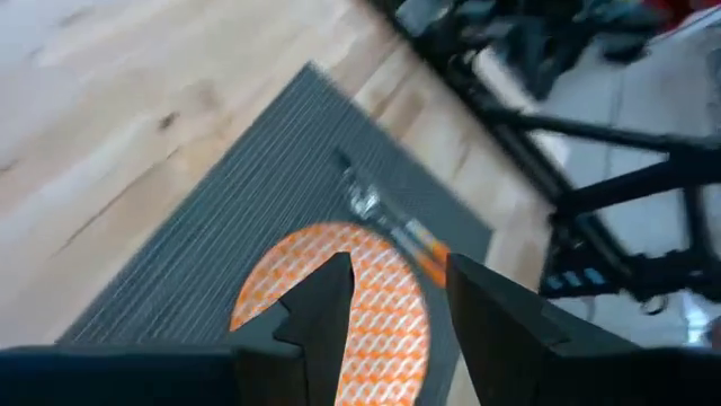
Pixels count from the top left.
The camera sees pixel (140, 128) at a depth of 32.4 cm.
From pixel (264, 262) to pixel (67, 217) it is 15.4 cm.
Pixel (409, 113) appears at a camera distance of 52.5 cm.
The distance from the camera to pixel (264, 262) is 33.0 cm.
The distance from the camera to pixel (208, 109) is 36.4 cm.
